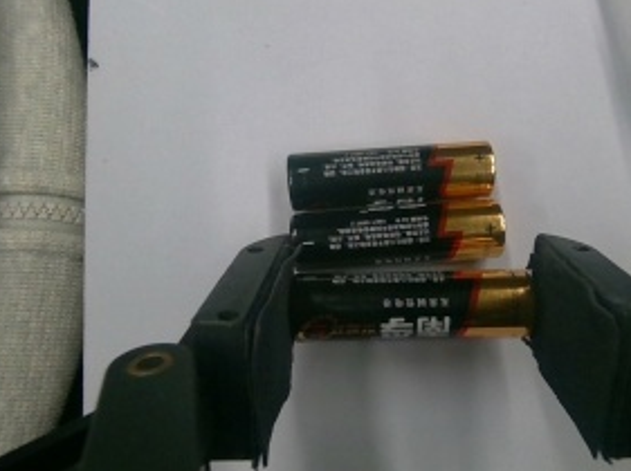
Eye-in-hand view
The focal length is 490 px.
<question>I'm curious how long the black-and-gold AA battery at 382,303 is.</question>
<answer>4.2 centimetres</answer>
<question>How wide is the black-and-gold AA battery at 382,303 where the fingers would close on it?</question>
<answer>1.1 centimetres</answer>
